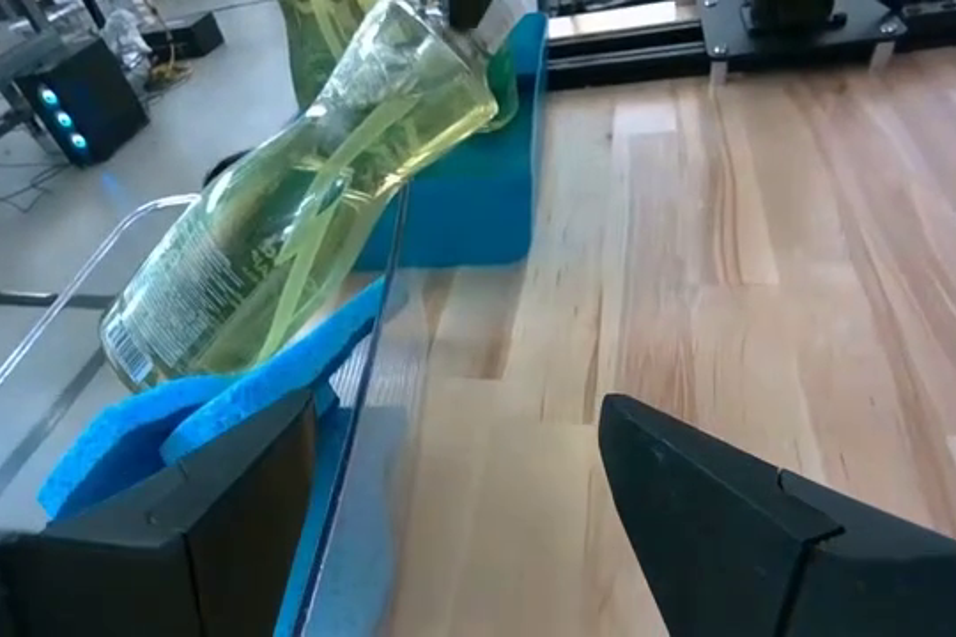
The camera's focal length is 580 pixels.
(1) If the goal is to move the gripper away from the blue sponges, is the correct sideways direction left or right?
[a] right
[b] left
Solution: a
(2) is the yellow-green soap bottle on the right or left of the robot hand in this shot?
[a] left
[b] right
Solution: a
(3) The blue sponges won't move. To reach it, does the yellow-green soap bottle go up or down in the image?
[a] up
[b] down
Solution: b
